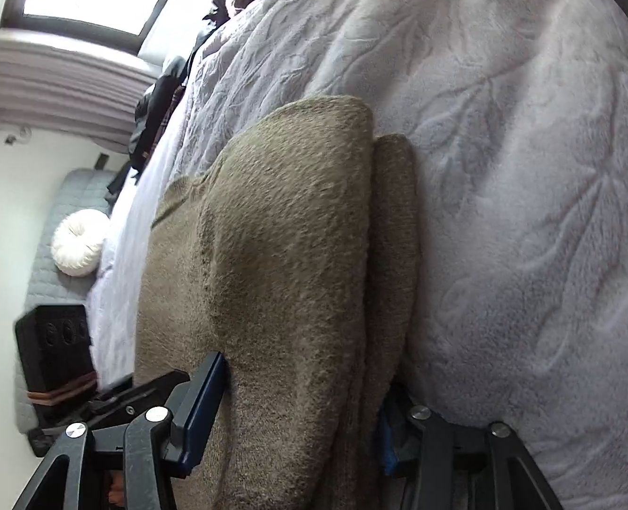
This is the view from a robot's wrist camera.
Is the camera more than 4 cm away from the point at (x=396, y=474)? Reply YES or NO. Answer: YES
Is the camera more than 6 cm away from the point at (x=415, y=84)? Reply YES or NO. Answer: YES
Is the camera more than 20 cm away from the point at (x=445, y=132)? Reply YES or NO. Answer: NO
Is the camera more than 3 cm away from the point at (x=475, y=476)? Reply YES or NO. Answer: YES
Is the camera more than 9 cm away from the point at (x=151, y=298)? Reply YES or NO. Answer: YES
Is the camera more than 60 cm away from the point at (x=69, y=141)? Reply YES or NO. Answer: YES
